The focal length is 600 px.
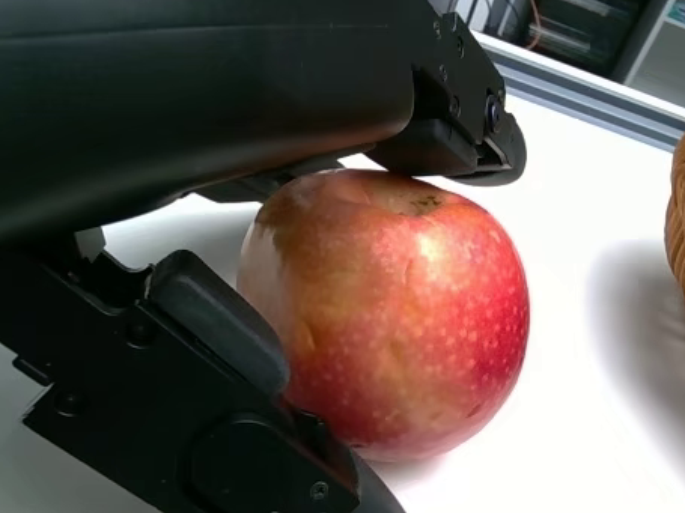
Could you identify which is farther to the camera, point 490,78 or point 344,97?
point 490,78

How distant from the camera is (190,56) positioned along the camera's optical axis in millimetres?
64

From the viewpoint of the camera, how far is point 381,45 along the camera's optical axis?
8.7 cm

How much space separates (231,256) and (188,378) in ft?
0.368

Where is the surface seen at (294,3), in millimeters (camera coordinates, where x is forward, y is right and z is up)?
(74, -6, 30)

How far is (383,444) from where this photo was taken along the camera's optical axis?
11.9cm

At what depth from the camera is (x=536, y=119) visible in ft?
1.252

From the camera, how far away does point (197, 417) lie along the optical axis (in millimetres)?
87

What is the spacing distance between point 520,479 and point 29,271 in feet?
0.390

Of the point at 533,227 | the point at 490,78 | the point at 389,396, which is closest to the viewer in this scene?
the point at 389,396

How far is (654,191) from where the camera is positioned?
0.328m

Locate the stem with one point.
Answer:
(425, 205)

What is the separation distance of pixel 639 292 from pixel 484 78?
0.465 feet

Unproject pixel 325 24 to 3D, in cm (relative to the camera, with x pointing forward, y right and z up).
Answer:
(7.8, -0.2, 2.9)

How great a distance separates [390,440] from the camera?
0.117 m

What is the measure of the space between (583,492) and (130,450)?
113 millimetres

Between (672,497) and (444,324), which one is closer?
(444,324)

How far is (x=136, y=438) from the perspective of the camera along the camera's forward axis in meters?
0.085
